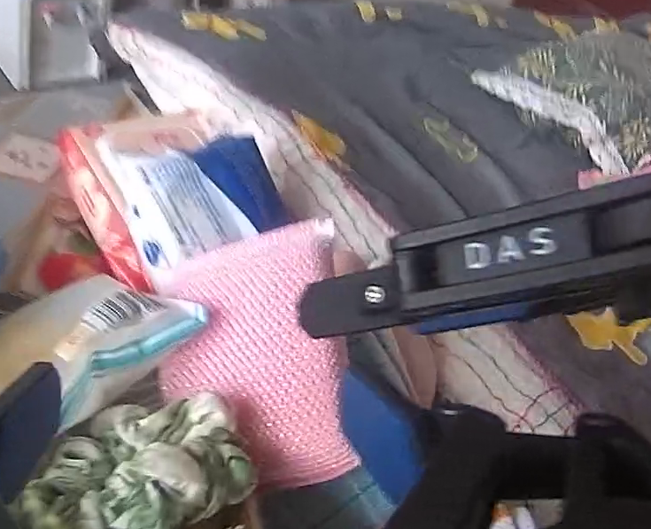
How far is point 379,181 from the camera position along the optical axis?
1.396 ft

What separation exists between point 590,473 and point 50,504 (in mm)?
167

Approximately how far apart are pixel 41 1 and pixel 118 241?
1272 mm

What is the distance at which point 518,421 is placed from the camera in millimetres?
298

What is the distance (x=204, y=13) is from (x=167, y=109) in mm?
148

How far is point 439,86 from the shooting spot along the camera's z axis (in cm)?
61.8

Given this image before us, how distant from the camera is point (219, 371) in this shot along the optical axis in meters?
0.247

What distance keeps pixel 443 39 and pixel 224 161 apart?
0.456 metres

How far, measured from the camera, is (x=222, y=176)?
0.327 metres

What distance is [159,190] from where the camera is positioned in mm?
309

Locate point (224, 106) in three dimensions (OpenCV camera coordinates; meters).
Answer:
(-0.067, -0.107, 0.438)

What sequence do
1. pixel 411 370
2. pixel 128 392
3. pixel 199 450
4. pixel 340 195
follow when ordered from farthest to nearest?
1. pixel 340 195
2. pixel 411 370
3. pixel 128 392
4. pixel 199 450

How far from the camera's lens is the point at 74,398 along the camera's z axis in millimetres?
232

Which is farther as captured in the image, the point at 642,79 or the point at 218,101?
the point at 642,79

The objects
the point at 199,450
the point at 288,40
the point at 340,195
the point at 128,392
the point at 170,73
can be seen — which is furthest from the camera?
the point at 288,40

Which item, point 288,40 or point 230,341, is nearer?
point 230,341

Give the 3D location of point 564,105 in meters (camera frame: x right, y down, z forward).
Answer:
(0.237, -0.147, 0.603)

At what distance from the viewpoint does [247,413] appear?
0.238 m

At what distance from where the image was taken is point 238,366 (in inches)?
9.67

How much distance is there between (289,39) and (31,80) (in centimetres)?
112.0

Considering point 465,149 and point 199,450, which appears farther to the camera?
point 465,149

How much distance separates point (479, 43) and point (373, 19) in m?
0.133

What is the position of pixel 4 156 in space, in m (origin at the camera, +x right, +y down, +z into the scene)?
(-0.239, -0.080, 0.452)
